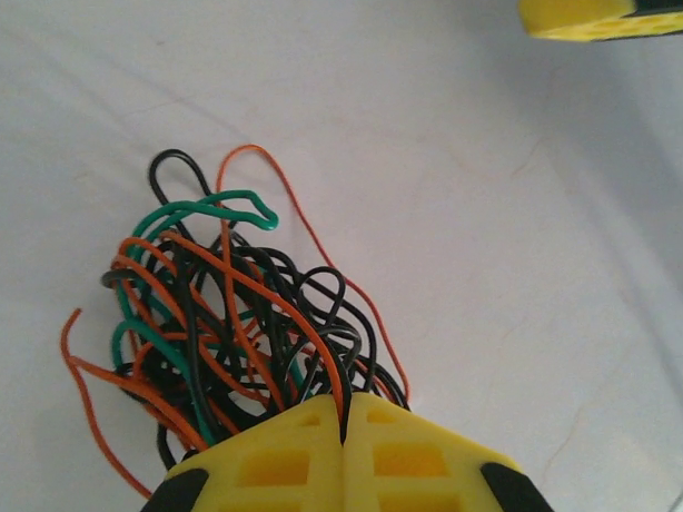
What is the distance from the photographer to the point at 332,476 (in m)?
0.06

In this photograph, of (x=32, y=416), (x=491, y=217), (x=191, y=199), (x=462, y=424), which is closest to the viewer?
(x=32, y=416)

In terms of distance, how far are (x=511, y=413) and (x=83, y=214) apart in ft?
0.68

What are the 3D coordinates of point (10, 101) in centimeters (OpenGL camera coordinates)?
(-11.0, 5.1, -14.3)

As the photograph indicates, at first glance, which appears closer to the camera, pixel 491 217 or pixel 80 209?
pixel 80 209

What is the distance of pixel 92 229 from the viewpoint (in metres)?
0.15

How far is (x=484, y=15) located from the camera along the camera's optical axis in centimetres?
25.4

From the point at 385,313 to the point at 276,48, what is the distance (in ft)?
0.41

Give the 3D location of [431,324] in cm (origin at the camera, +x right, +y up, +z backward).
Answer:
(4.1, -3.2, -20.2)

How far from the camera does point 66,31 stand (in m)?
0.15

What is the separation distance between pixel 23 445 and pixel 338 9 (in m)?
0.21

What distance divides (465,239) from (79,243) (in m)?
0.17

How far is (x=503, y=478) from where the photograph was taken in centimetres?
6.1

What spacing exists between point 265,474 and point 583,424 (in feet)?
0.74

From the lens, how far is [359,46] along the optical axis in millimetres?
210

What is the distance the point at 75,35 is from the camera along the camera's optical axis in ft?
0.51

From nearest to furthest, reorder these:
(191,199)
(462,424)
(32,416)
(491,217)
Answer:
1. (32,416)
2. (191,199)
3. (462,424)
4. (491,217)

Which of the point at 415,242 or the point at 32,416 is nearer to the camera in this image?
the point at 32,416

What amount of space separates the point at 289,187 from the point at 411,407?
0.11m

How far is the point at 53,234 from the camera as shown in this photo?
142 millimetres

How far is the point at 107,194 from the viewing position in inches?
5.95

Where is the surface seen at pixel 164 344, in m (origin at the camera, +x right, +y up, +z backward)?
(-0.049, -0.025, -0.121)

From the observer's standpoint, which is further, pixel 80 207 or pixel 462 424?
pixel 462 424
